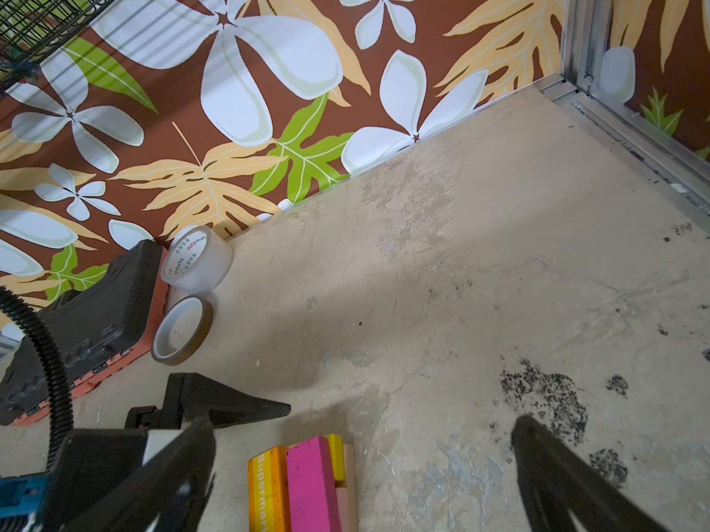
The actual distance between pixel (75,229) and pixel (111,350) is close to 23.8 centimetres.
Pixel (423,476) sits 21.7 centimetres from the camera.
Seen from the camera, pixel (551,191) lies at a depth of 29.0 centimetres.
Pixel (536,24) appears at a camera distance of 36.1 centimetres.
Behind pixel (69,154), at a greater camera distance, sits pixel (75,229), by 9.1 centimetres.
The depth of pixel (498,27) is 36.0 centimetres.
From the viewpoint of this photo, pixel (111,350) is 40.4 centimetres away.
